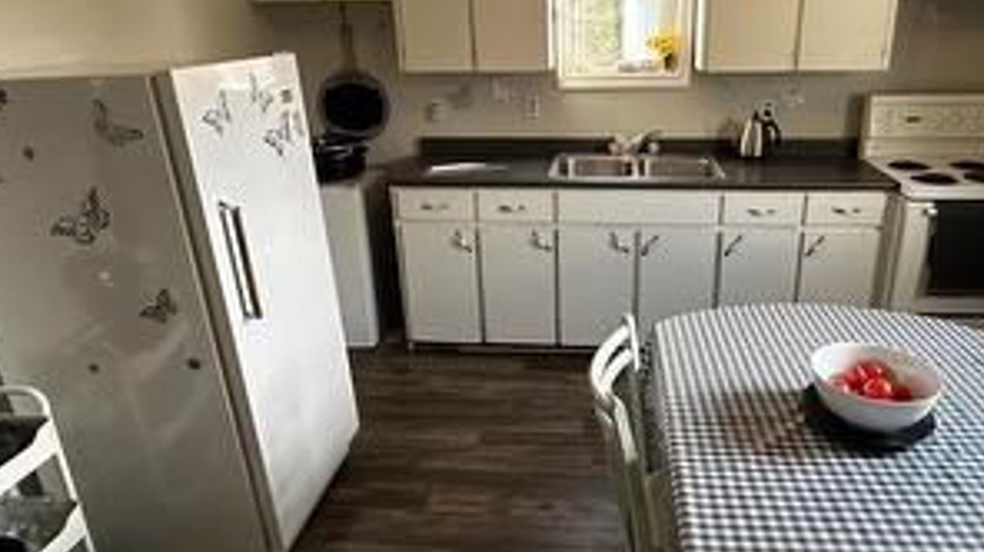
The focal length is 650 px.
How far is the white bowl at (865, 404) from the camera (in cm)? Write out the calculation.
Opposite edges: (808, 369), (940, 394)
Real size ≈ 27.0 cm
Size in the image = √((940 - 808)² + (394 - 369)²) = 134 px
Depth = focal length · real size / size in the image = 650 · 27.0 / 134 = 131.0 cm
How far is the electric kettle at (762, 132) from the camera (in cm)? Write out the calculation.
Opposite edges: (760, 107), (760, 158)
Real size ≈ 25.2 cm
Size in the image = 158 - 107 = 51 px
Depth = focal length · real size / size in the image = 650 · 25.2 / 51 = 321.2 cm
